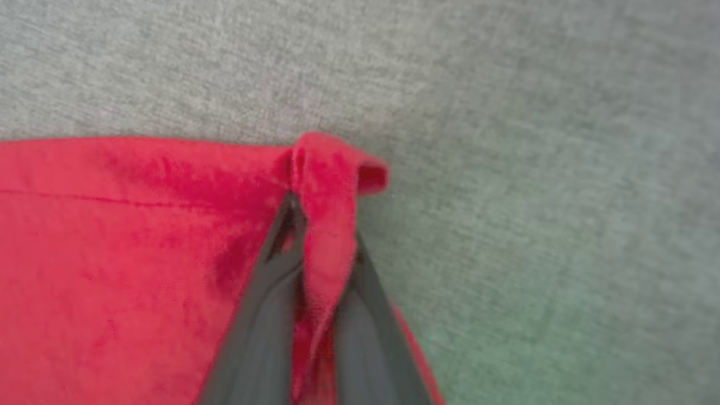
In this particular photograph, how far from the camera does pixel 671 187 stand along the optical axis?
7.5 centimetres

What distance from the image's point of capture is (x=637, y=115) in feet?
0.241

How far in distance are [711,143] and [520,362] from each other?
5.2 cm

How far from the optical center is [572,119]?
7.5cm

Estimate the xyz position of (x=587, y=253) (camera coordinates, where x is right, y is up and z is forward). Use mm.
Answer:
(42, -9, 79)

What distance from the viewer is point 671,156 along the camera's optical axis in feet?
0.242

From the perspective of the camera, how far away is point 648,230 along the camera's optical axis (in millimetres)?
77

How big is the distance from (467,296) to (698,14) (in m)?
0.063

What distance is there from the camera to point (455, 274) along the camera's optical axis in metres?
0.084

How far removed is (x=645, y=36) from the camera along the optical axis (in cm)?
7.1

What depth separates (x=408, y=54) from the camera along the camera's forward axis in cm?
7.8

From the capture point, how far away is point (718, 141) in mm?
72

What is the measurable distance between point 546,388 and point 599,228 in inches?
1.32

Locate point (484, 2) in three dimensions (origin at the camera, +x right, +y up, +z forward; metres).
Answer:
(0.023, 0.036, 0.073)

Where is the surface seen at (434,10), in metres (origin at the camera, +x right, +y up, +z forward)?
(0.014, 0.036, 0.076)

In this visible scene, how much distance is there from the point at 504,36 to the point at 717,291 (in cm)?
5.9

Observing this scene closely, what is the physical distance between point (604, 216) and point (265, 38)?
75 mm
